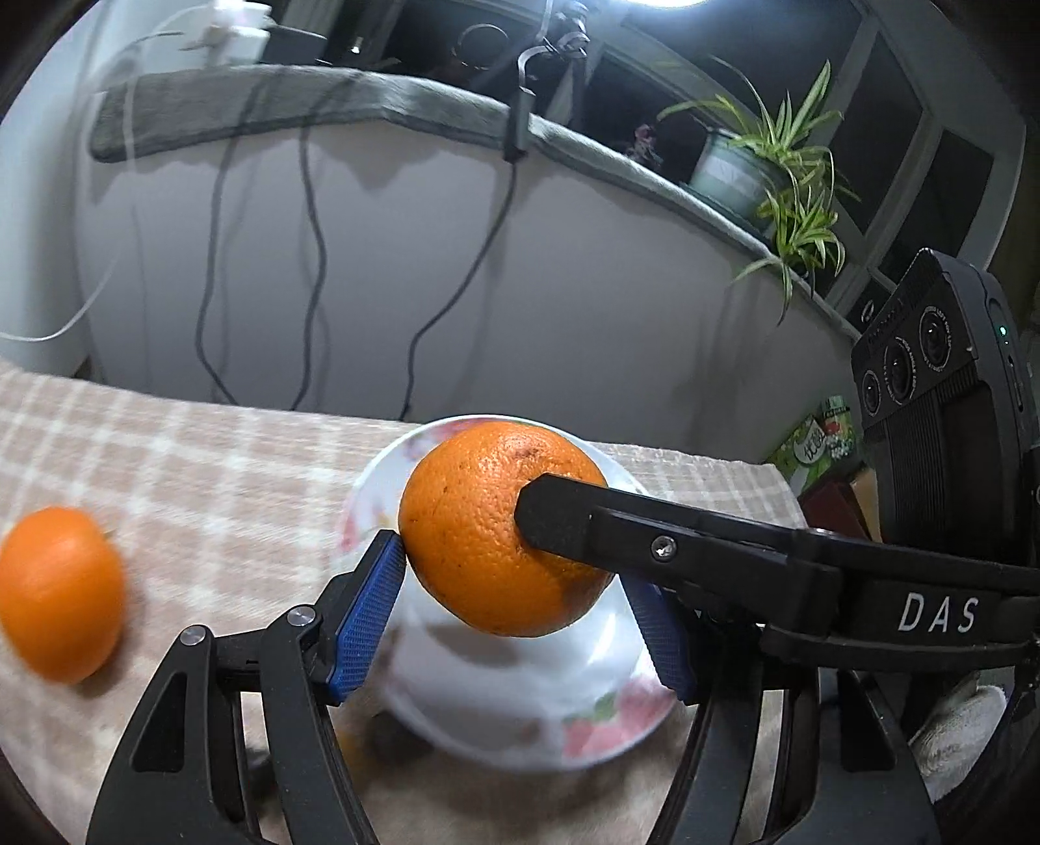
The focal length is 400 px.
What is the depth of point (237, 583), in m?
0.135
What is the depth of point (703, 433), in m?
0.622
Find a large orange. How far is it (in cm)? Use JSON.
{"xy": [471, 558], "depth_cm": 10.0}
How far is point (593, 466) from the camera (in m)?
0.123
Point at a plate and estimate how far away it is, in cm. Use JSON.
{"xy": [565, 699], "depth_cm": 14.3}
